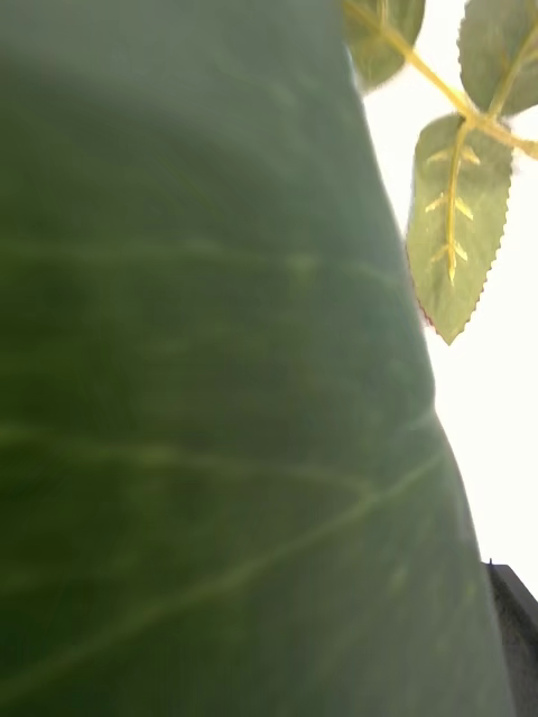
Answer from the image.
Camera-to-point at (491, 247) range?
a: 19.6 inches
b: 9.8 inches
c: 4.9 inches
c
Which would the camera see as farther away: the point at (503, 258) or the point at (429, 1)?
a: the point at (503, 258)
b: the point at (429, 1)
a
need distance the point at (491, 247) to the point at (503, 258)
0.2 inches
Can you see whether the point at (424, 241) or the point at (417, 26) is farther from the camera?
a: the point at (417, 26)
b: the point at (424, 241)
b
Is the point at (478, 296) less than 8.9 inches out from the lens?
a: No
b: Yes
b
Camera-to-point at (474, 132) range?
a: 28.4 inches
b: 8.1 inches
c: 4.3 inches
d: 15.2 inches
c
